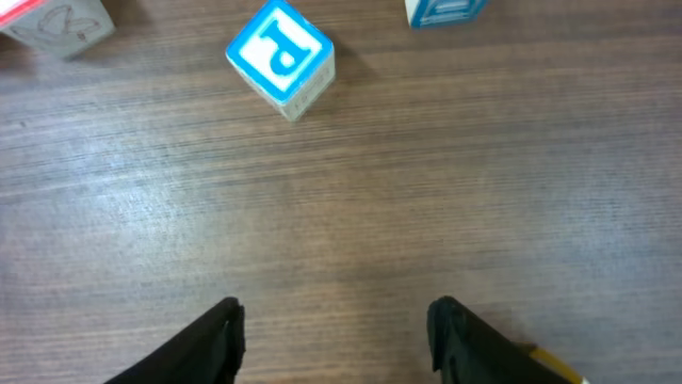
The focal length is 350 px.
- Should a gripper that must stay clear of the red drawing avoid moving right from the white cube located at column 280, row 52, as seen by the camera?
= no
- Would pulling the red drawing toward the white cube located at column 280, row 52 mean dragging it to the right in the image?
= yes
